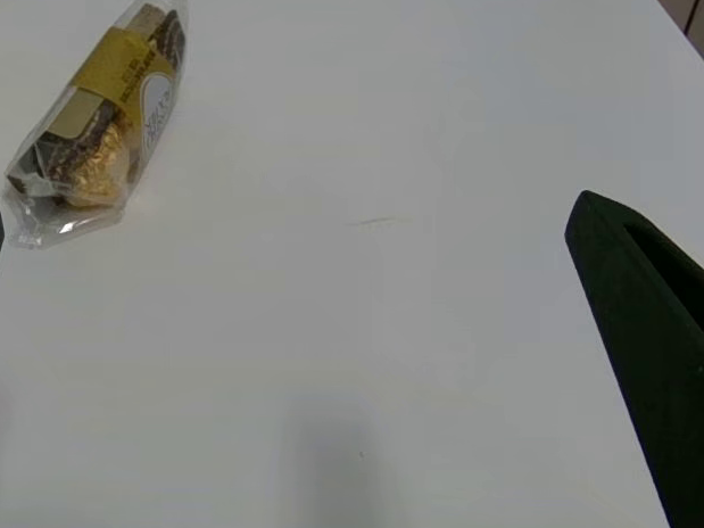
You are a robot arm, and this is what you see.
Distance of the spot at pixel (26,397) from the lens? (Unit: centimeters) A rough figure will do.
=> 20 cm
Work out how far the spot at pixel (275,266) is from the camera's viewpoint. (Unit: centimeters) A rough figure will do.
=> 27 cm
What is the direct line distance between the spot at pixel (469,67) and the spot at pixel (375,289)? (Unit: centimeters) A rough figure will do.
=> 19 cm
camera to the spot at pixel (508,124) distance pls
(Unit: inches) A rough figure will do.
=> 15 in
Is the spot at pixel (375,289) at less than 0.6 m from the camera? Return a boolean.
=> true
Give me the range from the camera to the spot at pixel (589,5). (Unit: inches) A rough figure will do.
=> 20 in
